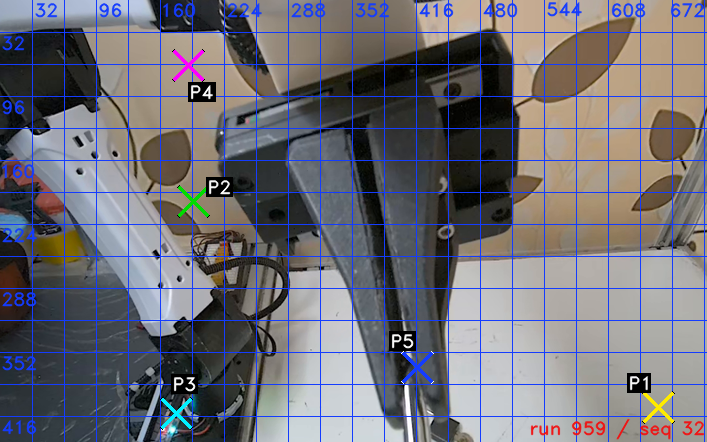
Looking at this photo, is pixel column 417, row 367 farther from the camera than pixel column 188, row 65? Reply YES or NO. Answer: NO
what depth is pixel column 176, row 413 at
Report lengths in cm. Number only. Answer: 48.6
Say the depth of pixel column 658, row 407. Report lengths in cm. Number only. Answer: 49.6
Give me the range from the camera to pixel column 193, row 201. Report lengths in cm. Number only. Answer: 75.1
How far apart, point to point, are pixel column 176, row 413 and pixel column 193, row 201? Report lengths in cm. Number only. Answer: 35.7
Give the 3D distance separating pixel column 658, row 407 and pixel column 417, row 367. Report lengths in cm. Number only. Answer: 55.2
